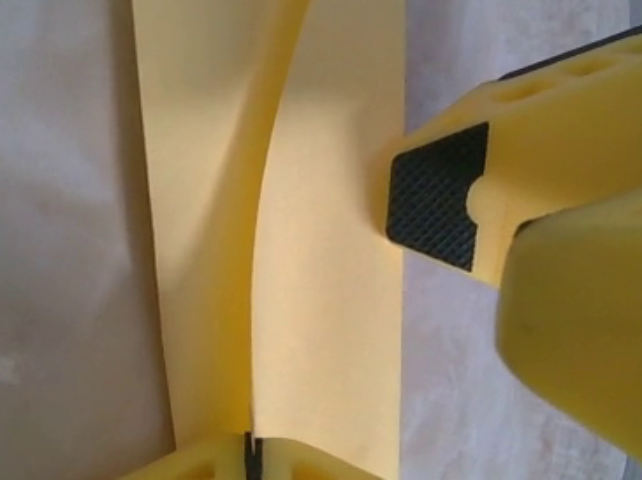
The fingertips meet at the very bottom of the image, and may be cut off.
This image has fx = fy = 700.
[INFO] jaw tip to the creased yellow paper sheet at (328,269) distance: 0.041 metres
